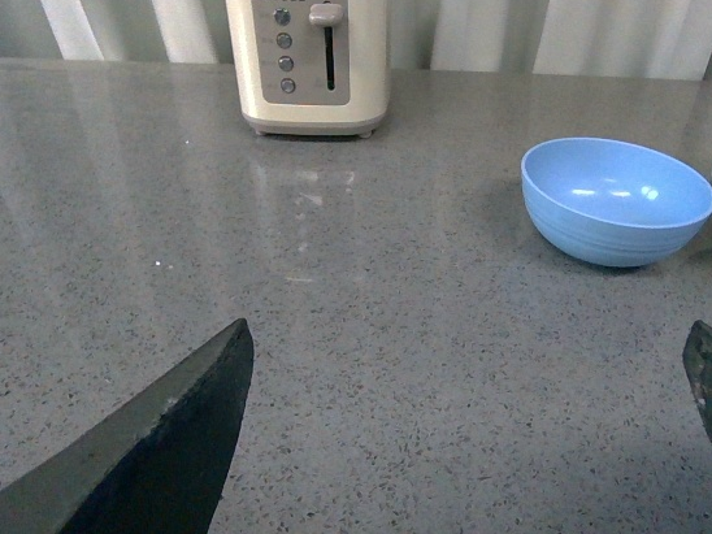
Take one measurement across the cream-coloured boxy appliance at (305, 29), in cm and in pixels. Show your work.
True span: about 14.6 cm
Edge pixels: (231, 29), (388, 31)
Apparent span = sqrt((388 - 231)^2 + (31 - 29)^2) = 157 px
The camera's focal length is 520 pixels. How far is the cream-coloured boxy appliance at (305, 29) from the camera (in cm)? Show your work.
Depth = focal length * true span / apparent span = 520 * 14.6 / 157 = 48.4 cm
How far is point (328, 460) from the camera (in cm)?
23.7
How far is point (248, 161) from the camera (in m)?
0.495
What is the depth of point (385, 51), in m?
0.509
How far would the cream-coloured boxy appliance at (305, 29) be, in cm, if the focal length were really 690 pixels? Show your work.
Depth = focal length * true span / apparent span = 690 * 14.6 / 157 = 64.2 cm
